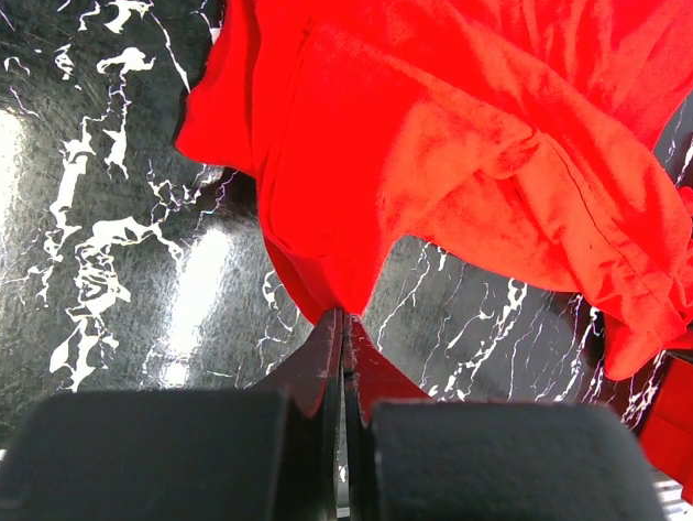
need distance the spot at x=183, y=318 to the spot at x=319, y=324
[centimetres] Close to 13.3 centimetres.
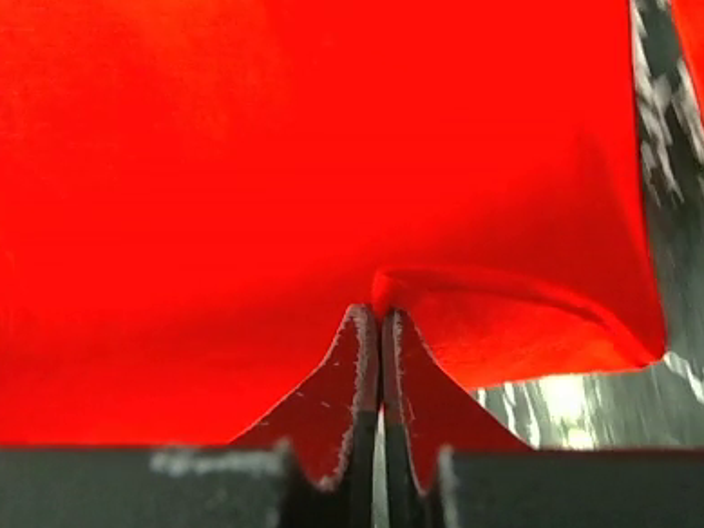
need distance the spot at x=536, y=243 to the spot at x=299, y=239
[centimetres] Close to 11.5 centimetres.
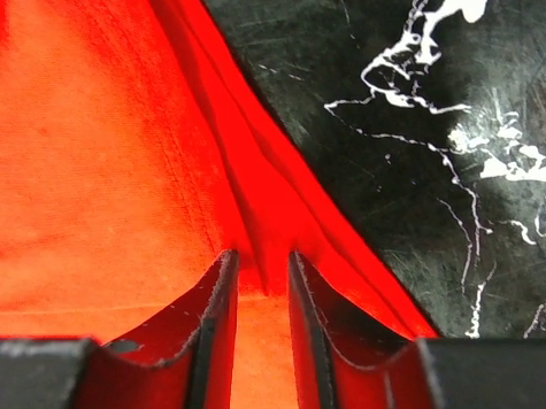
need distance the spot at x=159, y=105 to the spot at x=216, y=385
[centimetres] Close to 8.5 centimetres.
